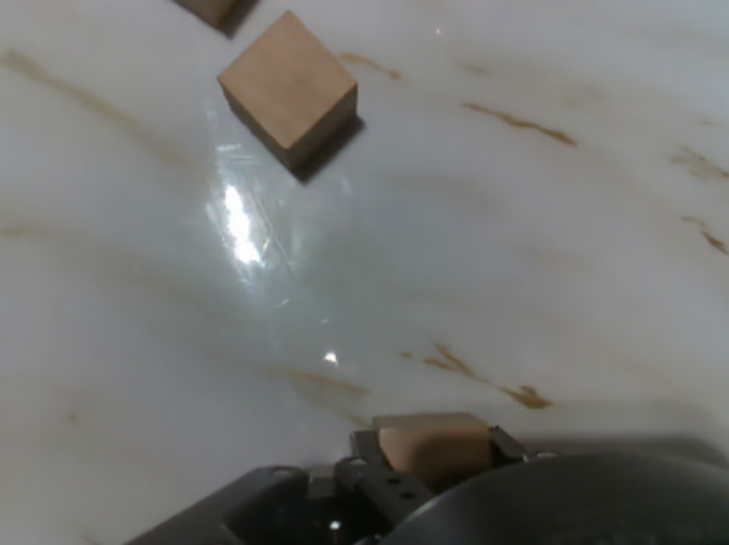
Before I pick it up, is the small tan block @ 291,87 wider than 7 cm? No
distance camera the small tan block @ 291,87 20.3 cm
